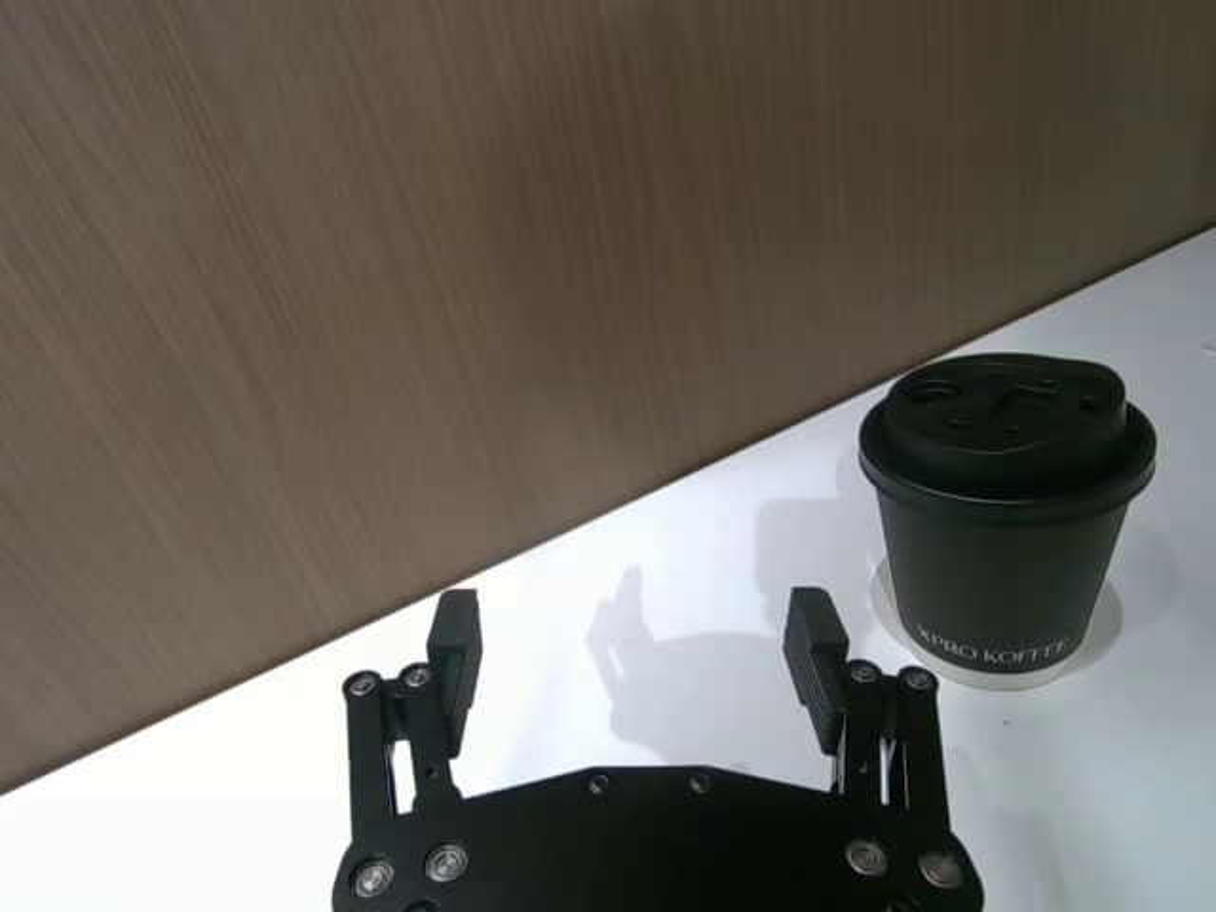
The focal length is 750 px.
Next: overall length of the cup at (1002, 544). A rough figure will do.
Measured end to end, the cup at (1002, 544) is approximately 0.12 m.
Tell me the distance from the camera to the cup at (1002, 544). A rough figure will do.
Seen from the camera, the cup at (1002, 544) lies at a depth of 0.23 m.
